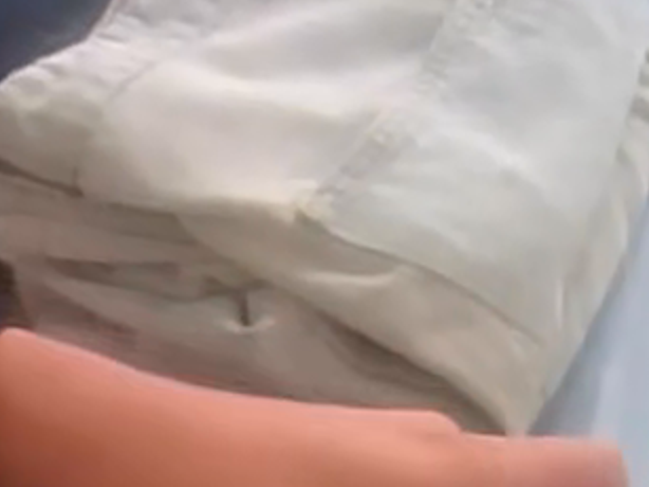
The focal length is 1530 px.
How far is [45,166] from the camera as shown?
58.2 centimetres

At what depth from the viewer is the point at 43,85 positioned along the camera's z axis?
1.916ft

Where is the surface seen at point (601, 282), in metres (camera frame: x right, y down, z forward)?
(0.111, 0.016, 0.609)

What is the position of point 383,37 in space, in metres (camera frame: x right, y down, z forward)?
(0.024, -0.084, 0.621)

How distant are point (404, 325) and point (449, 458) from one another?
0.500ft

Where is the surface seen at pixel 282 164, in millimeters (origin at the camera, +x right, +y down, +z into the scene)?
(-15, -29, 561)

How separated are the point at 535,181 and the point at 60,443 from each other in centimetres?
24.8

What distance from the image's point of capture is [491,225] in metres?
0.55

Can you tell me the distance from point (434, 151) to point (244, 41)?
99 mm

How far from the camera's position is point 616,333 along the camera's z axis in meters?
0.61

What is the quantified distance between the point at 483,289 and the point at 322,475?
7.11 inches

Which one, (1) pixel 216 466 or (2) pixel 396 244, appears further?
(2) pixel 396 244

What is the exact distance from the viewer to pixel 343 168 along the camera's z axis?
1.835 ft

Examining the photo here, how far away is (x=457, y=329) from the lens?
53.7 cm

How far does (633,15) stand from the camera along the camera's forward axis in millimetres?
652

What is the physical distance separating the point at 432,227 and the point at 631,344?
4.51 inches

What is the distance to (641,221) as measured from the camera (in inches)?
25.30

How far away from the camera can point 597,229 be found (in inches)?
23.63

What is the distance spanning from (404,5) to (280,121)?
0.310ft
